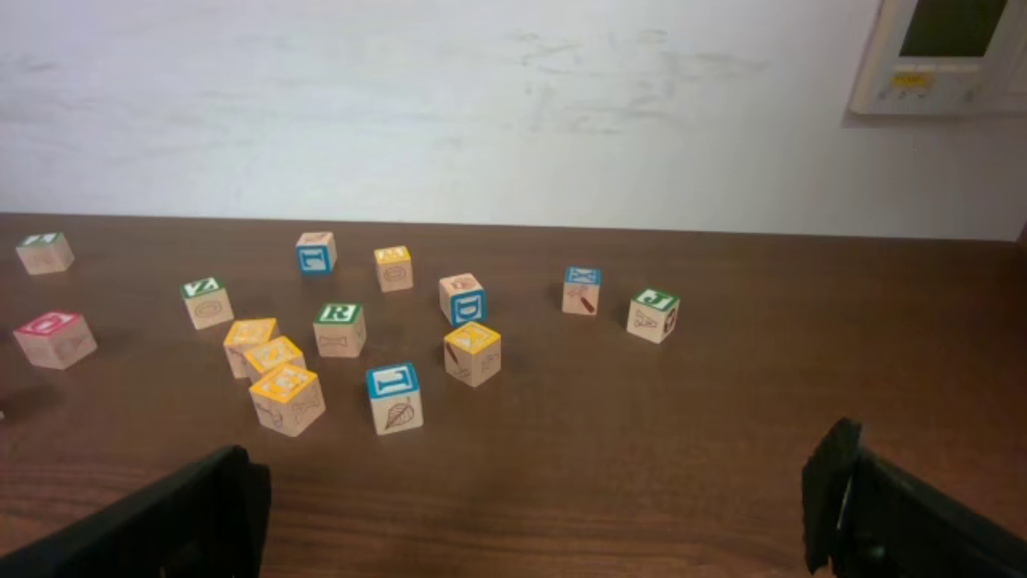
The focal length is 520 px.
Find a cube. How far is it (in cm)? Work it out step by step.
Pixel: (55, 336)
Edges: (42, 315), (70, 365)
Size in pixels = sqrt((70 - 42)**2 + (365 - 315)**2) = 57 px
Physical size ~ 4.3 cm
Distance from the camera = focal length * physical size / size in pixels = 520 * 4.3 / 57 = 39.2 cm
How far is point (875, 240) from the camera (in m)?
0.600
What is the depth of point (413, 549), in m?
0.263
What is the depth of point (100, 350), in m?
0.405
